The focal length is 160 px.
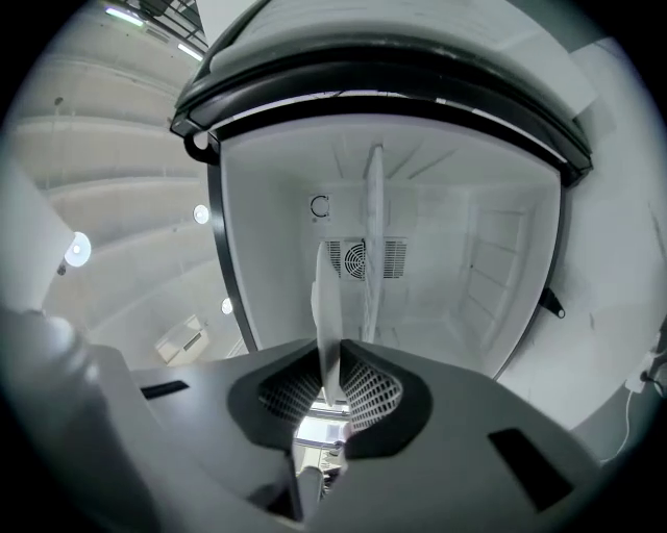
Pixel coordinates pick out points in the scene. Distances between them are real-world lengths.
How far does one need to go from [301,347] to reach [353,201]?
0.296 metres

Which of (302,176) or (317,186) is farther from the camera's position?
(317,186)

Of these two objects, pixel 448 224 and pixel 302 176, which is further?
pixel 448 224

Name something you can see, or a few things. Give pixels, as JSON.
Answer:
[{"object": "plate", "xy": [325, 303]}]

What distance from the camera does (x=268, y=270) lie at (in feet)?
0.720

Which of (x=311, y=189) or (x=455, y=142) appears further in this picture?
(x=311, y=189)

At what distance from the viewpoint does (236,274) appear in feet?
0.536

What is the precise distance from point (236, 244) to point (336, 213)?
22.3cm

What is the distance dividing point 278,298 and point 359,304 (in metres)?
0.214

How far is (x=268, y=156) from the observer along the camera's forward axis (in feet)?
0.478

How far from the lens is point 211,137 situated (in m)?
0.109

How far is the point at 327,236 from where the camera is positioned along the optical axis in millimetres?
347

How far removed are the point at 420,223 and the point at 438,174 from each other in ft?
0.392

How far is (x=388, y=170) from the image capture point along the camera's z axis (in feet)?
0.732

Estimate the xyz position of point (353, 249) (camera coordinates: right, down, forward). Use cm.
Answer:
(4.4, -3.0, 34.3)

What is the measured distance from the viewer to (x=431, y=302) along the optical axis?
378mm

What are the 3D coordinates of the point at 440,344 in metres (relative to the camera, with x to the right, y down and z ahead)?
(0.269, 0.205, 0.326)

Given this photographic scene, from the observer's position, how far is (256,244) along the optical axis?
0.189 metres
